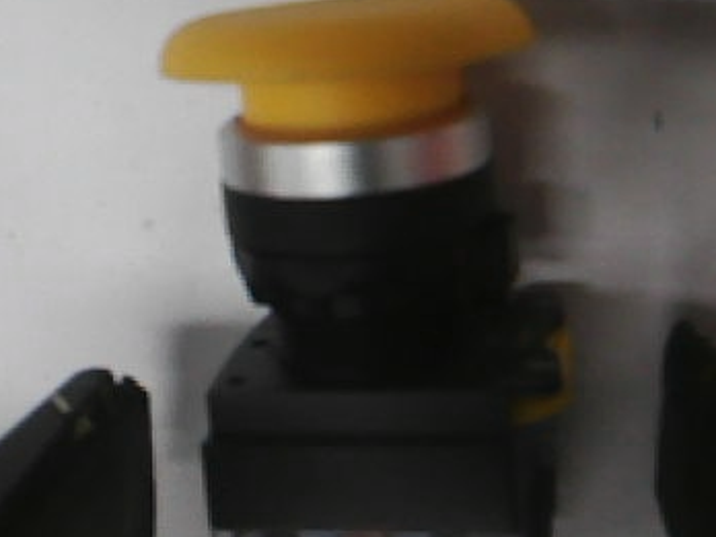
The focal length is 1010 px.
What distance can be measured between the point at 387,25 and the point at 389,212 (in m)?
0.017

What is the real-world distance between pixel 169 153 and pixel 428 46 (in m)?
0.049

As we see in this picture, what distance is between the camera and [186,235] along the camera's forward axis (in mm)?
131

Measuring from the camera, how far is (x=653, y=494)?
128 mm

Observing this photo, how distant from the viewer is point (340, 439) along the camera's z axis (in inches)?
3.99

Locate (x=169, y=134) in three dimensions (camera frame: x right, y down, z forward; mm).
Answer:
(-24, -17, 128)

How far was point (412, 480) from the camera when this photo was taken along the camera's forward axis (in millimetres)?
101

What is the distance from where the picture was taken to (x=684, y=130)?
11.5 centimetres

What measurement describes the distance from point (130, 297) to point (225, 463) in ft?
0.126

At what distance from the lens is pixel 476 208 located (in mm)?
99

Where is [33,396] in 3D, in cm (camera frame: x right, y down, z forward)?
(-4.4, 1.7, 14.2)

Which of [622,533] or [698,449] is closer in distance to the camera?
[698,449]

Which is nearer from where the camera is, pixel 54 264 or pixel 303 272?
pixel 303 272

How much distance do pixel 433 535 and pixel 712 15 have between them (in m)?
0.064

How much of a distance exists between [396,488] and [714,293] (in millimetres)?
46

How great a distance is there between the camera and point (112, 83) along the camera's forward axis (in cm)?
12.8

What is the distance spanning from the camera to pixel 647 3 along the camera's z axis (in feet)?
0.368

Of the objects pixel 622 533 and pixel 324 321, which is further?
pixel 622 533

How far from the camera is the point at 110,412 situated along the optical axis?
0.352 ft

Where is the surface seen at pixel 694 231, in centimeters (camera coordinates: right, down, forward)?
(3.9, -0.4, 11.8)
